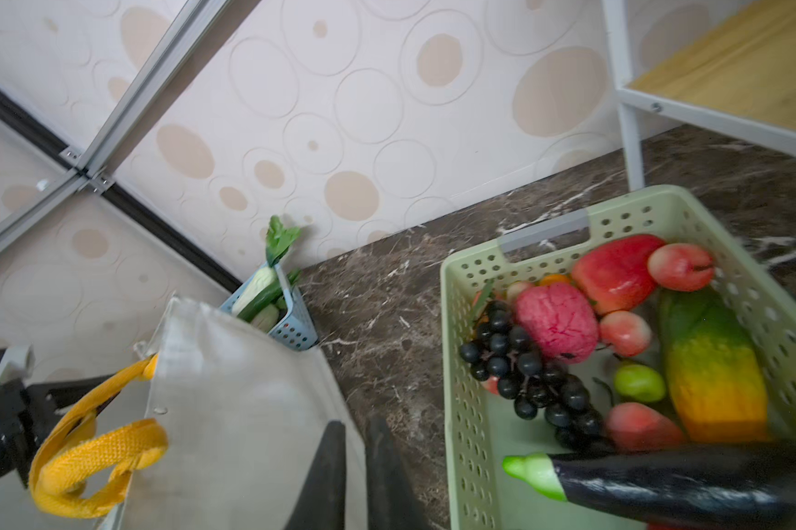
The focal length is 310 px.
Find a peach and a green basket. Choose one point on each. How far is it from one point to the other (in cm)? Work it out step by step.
Peach: pixel (678, 263), depth ≈ 23.2 cm
Green basket: pixel (495, 504), depth ≈ 25.9 cm
Offset in the image plane ≈ 22.9 cm
Depth offset = 25.9 - 23.2 = 2.7 cm
Straight-line distance = sqrt(offset in the image plane^2 + depth offset^2) = sqrt(22.9^2 + 2.7^2) = 23.1 cm
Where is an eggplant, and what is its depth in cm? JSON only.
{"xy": [697, 481], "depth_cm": 16.8}
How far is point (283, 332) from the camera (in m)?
0.498
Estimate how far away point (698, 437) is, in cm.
20.1
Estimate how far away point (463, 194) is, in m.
0.524
